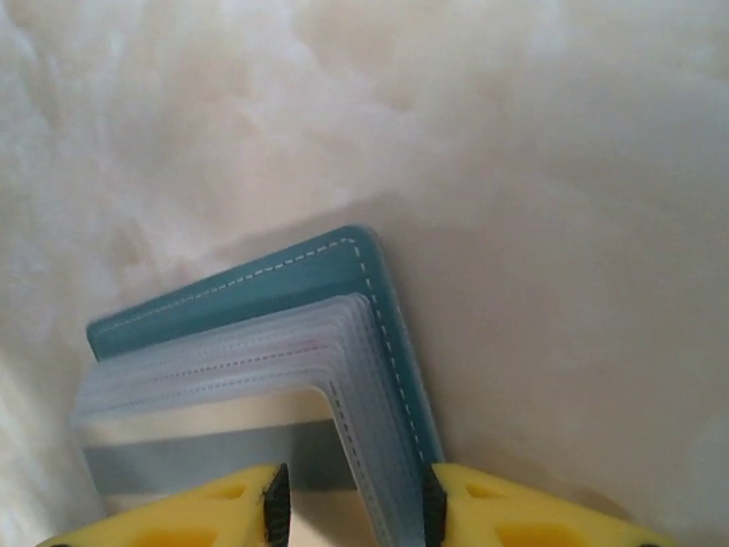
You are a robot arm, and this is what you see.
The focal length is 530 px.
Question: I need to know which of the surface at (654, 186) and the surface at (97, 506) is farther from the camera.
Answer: The surface at (97, 506)

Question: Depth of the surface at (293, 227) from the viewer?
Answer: 11.6 cm

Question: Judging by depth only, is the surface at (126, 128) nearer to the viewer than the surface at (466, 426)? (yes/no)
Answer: No

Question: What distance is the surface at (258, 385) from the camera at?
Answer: 9.3 cm

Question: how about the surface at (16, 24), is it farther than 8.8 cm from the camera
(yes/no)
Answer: Yes

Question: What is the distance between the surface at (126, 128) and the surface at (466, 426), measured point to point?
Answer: 11.8 cm

